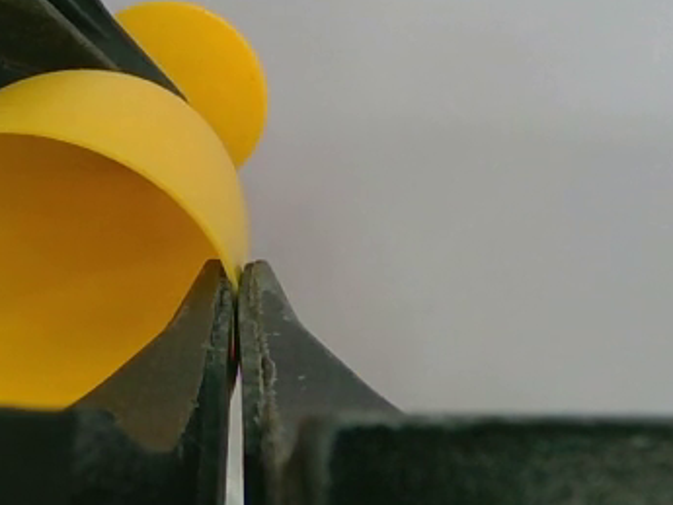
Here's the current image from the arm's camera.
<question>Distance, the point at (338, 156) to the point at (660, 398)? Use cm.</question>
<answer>26.3 cm</answer>
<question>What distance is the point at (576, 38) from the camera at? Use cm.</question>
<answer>About 47.9 cm from the camera.</answer>
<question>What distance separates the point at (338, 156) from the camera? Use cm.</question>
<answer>About 57.7 cm.</answer>
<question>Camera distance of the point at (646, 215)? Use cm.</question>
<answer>I'd estimate 47.6 cm.</answer>
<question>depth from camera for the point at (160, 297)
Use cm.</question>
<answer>That's 18.9 cm.</answer>
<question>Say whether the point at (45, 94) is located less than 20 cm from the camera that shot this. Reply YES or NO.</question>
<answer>YES</answer>
